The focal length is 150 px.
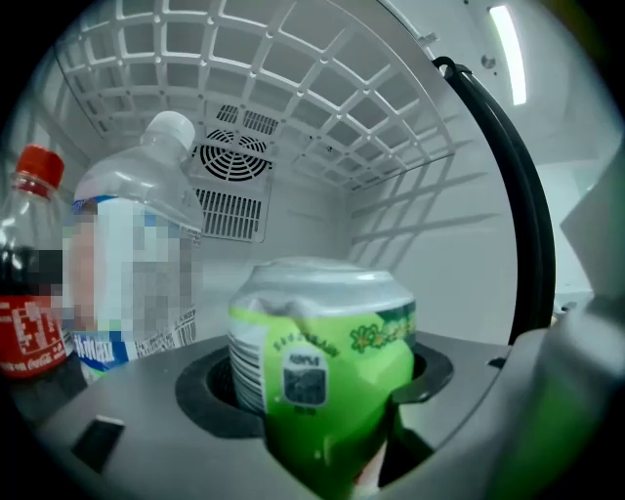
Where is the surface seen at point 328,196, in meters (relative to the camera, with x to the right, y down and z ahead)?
(0.022, -0.085, 0.220)

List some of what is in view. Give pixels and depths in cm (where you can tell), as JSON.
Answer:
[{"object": "white wire shelf", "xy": [292, 88]}, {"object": "clear water bottle", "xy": [136, 244]}, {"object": "green can", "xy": [327, 351], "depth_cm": 5.1}, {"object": "red-capped cola bottle", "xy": [34, 284]}]

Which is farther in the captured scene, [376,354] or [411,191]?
[411,191]

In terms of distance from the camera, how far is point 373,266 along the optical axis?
178mm

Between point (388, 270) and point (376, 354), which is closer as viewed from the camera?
point (376, 354)

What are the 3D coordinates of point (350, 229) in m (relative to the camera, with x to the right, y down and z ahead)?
(0.054, -0.032, 0.217)

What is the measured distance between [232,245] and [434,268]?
0.676 ft

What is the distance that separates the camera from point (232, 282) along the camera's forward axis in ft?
0.474

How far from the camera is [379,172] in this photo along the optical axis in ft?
0.522

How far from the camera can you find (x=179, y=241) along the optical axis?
5.1cm

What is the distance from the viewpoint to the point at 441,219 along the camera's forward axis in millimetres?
114

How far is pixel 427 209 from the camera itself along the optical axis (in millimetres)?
127

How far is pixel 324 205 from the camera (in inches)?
8.42

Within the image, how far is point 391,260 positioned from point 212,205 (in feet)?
0.681

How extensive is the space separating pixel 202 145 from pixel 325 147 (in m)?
0.186

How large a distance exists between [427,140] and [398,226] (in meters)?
0.094

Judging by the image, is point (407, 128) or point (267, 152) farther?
point (267, 152)

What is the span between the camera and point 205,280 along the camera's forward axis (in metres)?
0.131
